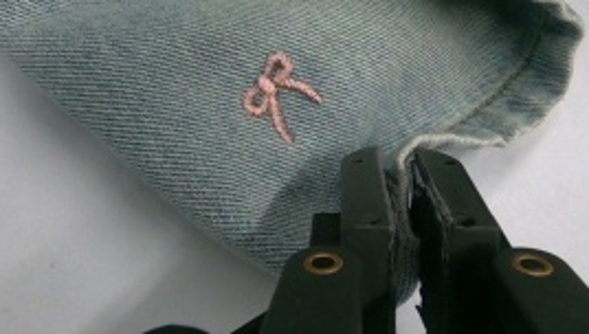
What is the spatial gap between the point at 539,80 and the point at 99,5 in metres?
0.13

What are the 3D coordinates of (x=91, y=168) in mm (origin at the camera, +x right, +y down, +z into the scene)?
(-46, 0, 117)

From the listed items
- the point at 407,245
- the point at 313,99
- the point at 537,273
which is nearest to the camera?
the point at 537,273

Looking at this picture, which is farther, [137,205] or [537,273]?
[137,205]

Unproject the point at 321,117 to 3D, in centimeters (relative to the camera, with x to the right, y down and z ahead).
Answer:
(0.7, -1.2, 11.2)

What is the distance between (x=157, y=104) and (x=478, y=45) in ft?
0.36

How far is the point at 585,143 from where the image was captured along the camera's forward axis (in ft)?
0.51

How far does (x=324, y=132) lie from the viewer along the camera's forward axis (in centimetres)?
11.1

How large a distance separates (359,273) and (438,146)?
0.07 m

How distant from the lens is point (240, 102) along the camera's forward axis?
0.331ft

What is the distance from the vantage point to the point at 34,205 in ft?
0.37

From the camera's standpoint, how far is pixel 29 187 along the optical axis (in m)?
0.11

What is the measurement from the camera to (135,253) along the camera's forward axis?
0.11m

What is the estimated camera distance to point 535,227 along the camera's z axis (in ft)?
0.45

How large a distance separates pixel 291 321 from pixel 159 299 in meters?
0.06

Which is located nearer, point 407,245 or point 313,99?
point 407,245

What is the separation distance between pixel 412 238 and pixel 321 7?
6.8cm

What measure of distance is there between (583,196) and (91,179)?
145 millimetres

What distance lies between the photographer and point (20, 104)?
119 millimetres

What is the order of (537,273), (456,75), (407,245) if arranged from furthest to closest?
(456,75), (407,245), (537,273)

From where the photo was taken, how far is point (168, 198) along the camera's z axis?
9.7cm

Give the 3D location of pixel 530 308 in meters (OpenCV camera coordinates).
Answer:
(0.030, 0.018, 0.057)

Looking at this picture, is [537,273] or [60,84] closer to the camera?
[537,273]
